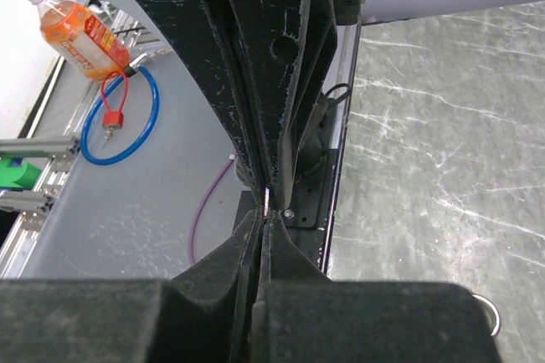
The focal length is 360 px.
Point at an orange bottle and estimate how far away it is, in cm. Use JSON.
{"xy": [74, 33], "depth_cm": 65.5}
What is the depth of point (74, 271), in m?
0.555
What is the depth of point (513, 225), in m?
0.378
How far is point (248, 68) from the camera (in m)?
0.110
